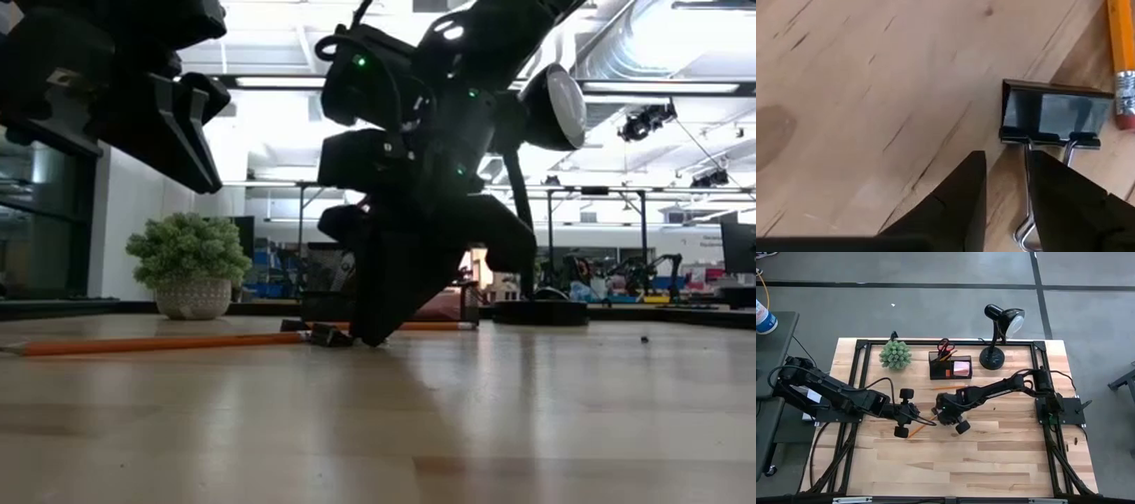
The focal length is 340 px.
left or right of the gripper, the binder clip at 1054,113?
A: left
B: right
B
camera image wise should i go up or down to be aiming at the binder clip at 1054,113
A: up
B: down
A
